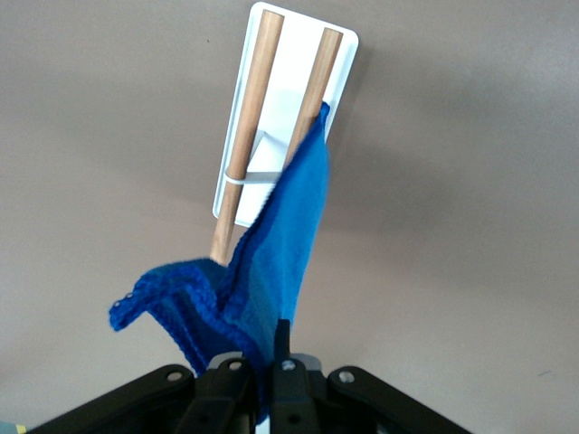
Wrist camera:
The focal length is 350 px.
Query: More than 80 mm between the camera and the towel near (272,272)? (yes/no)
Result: yes
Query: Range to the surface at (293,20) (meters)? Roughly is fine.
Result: I'd say 0.33 m.
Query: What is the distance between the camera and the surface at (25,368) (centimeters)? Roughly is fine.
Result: Depth: 63 cm.
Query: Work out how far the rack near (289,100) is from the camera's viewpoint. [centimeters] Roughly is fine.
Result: It's 37 cm away.
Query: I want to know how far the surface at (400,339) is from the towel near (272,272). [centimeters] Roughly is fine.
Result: Close to 41 cm.
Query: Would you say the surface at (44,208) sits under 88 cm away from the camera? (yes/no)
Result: yes
